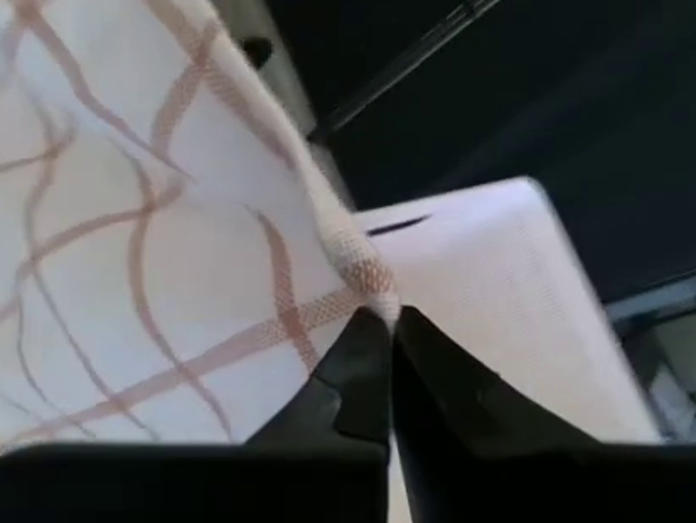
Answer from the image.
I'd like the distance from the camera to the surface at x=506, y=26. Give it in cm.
Its depth is about 135.3 cm.
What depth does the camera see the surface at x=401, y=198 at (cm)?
Roughly 170.8 cm from the viewpoint.
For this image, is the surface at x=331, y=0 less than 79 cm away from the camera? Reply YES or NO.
NO.
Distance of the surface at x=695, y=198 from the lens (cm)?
119.5 cm, roughly.
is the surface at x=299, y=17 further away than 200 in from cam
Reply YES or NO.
NO.
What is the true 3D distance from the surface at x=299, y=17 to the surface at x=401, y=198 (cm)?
Close to 69.7 cm.
